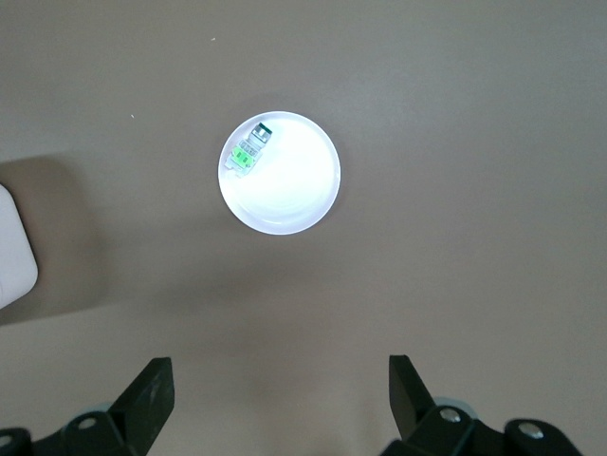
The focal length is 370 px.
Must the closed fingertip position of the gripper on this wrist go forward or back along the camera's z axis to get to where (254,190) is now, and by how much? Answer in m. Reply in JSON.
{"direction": "forward", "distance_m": 0.412}

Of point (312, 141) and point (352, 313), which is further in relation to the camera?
point (352, 313)

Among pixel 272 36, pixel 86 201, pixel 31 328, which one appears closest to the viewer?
pixel 272 36

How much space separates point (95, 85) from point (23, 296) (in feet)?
1.226

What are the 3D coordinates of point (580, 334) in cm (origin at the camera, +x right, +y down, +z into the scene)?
(47.2, 18.0, 62.2)

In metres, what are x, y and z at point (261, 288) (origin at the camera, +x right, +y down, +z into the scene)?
(-0.073, 0.097, 0.609)

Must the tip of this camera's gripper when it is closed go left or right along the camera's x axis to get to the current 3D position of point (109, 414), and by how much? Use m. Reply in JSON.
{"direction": "left", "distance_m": 0.051}

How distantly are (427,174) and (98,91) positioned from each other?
1.695 feet

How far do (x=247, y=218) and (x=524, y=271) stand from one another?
46.1 centimetres

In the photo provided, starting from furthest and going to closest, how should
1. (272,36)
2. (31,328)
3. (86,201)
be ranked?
1. (31,328)
2. (86,201)
3. (272,36)

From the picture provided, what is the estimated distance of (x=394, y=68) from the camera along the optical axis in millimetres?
540

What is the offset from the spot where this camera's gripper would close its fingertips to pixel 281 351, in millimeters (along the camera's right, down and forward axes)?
(-31, 151, 467)

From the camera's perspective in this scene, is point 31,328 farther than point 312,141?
Yes

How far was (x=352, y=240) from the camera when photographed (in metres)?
0.592

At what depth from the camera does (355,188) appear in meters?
0.575

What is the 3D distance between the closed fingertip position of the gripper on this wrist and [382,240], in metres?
0.450

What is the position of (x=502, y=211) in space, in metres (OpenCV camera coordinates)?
(0.313, -0.029, 0.581)

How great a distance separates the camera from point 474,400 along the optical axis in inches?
25.52

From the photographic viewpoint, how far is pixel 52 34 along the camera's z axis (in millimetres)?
533

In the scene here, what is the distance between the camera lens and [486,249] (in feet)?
1.947

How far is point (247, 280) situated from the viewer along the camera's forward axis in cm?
60.6

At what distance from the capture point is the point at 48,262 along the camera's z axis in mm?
602

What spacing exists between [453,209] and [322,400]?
0.398 meters

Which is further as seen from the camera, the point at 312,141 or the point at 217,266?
the point at 217,266

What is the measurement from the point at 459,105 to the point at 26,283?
0.720 meters

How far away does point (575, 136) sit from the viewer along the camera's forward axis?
1.828 feet

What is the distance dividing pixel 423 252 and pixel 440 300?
0.090 metres
